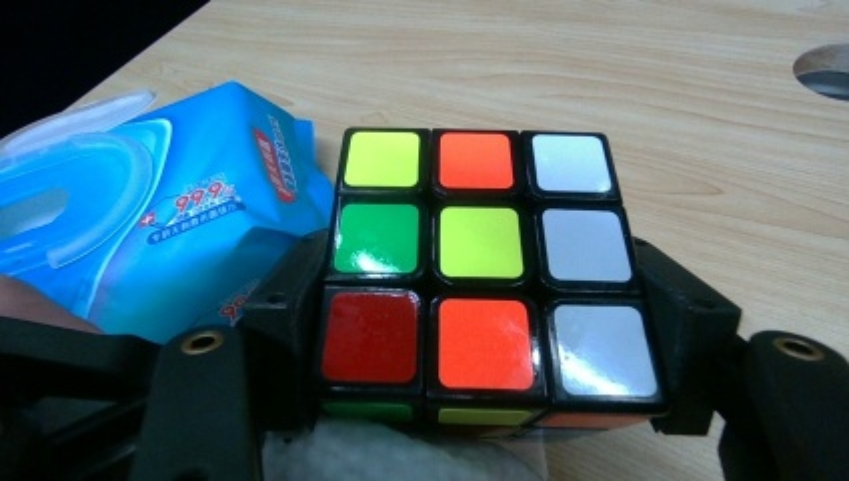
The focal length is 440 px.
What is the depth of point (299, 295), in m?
0.070
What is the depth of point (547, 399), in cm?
6.9
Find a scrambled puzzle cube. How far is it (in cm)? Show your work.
Pixel: (481, 249)
Opposite edges: (324, 280), (639, 285)
Apparent size = sqrt((639 - 324)^2 + (285 - 280)^2) = 315 px
True size ≈ 5.6 cm
Depth = focal length * true size / apparent size = 440 * 5.6 / 315 = 7.8 cm
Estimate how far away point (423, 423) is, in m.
0.078
